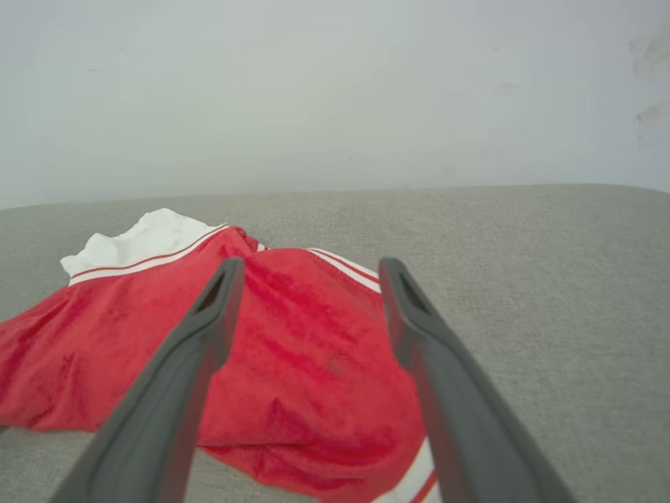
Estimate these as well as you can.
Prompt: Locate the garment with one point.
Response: [280, 350]

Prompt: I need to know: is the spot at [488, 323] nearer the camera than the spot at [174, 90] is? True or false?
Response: true

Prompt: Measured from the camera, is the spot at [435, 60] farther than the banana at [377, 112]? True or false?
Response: This image doesn't seem to have a banana in it.

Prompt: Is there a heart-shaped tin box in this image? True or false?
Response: false

